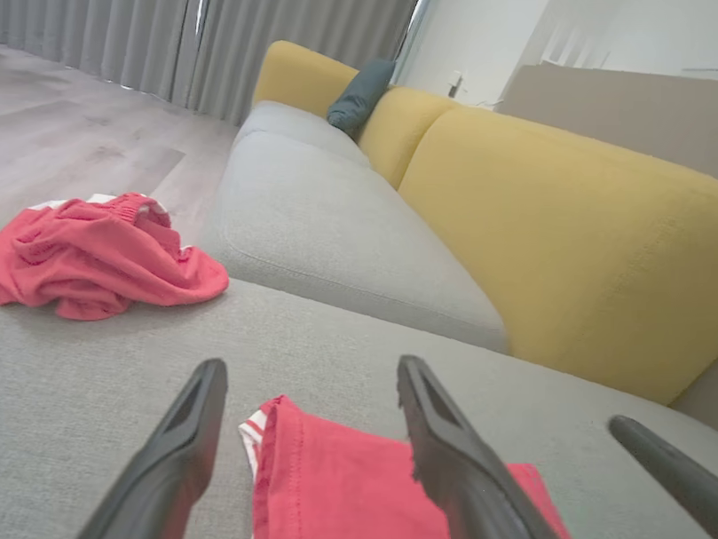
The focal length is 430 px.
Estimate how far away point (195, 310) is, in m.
0.387
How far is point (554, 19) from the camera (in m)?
1.559
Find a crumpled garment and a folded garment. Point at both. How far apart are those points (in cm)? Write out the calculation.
Crumpled garment: at (97, 257), depth ≈ 31.1 cm
Folded garment: at (353, 527), depth ≈ 21.8 cm
Offset across the image ≈ 23.3 cm
Depth offset = 31.1 − 21.8 = 9.3 cm
Straight-line distance = √(offset across the image² + depth offset²) = √(23.3² + 9.3²) = 25.1 cm
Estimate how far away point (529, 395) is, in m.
0.465
